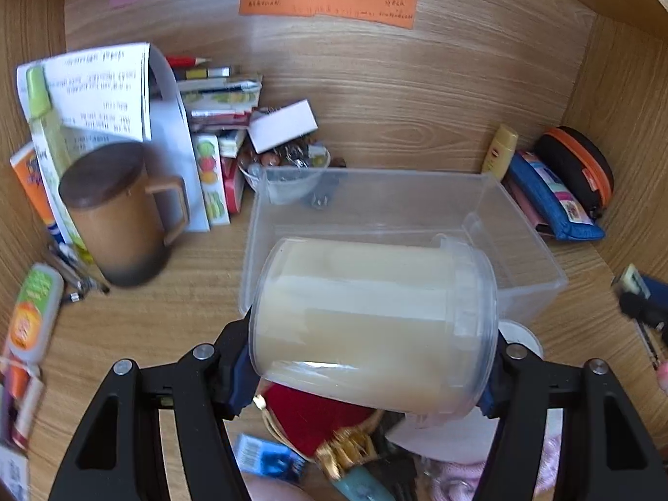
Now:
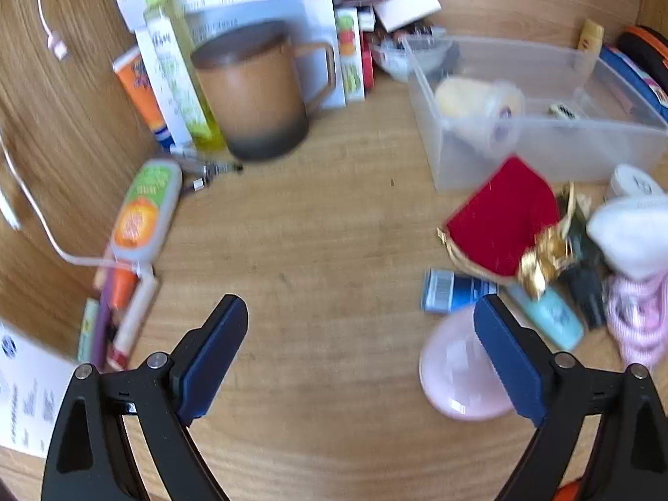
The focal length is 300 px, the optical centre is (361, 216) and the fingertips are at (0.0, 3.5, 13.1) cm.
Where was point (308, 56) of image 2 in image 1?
[162, 190]
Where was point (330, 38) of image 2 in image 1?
[188, 167]
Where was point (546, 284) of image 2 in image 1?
[344, 471]
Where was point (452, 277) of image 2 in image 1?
[261, 444]
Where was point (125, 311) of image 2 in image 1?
[22, 401]
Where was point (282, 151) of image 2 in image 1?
[141, 281]
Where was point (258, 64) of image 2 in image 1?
[105, 208]
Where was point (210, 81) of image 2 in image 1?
[73, 214]
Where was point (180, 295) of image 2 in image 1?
[58, 400]
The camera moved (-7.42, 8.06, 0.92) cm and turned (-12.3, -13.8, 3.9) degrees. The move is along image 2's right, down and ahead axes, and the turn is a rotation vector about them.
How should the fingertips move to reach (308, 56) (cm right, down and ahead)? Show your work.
In image 1: (162, 190)
Lens distortion: too large to triangulate
Estimated depth: about 25.3 cm
Right of the camera: about -5.0 cm
Down from the camera: about -15.2 cm
Offset = (right, down, depth) - fingertips = (-5.0, -15.2, 25.3) - (0.0, 3.5, 13.1) = (-5.0, -18.7, 12.2) cm
Between the fingers? no
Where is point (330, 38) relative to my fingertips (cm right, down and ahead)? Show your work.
In image 1: (188, 167)
Lens distortion: too large to triangulate
Estimated depth: about 25.6 cm
Right of the camera: about -3.1 cm
Down from the camera: about -17.4 cm
Offset = (right, down, depth) - fingertips = (-3.1, -17.4, 25.6) - (0.0, 3.5, 13.1) = (-3.1, -20.9, 12.5) cm
Between the fingers? no
